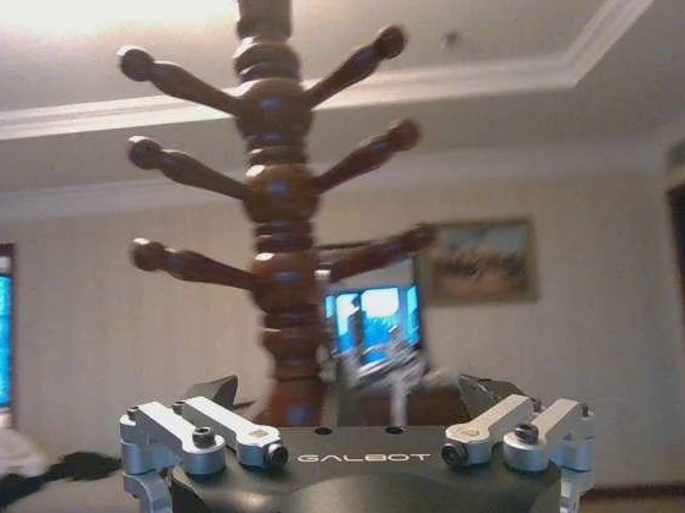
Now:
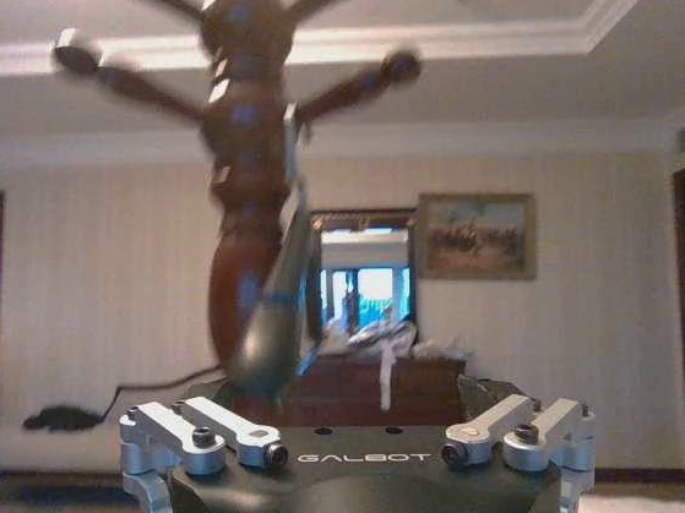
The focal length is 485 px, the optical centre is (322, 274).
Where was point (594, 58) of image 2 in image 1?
[581, 89]
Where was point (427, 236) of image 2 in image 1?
[430, 265]
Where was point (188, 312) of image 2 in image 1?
[200, 351]
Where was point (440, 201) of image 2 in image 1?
[442, 230]
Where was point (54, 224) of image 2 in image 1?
[66, 272]
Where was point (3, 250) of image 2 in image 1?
[16, 299]
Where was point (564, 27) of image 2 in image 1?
[550, 64]
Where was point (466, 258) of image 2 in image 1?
[469, 284]
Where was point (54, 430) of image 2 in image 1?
[75, 476]
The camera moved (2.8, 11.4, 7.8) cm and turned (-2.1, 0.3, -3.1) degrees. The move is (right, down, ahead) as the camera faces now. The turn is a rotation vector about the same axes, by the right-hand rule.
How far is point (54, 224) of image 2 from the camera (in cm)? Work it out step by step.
Match in image 1: (66, 272)
Lens distortion: small
Without the rotation = (66, 272) rotated by (2.1, -0.3, 3.1) degrees = (63, 240)
Disparity in y = 240 - 224 = 16 px
Pixels from centre = 240 - 274 = -34 px
Depth = (focal length · move down - pixels from centre · move ahead) / disparity = (485 · 11.4 - (-34) · 7.8) / 16 = (5529 - (-265.2)) / 16 = 5794.2 / 16 = 362.1 cm
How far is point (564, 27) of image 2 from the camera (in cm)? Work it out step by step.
Match in image 1: (550, 64)
Lens distortion: small
Without the rotation = (550, 64) rotated by (2.1, -0.3, 3.1) degrees = (562, 56)
Disparity in y = 56 - 27 = 29 px
Pixels from centre = 56 - 274 = -218 px
Depth = (focal length · move down - pixels from centre · move ahead) / disparity = (485 · 11.4 - (-218) · 7.8) / 29 = (5529 - (-1700.4)) / 29 = 7229.4 / 29 = 249.3 cm
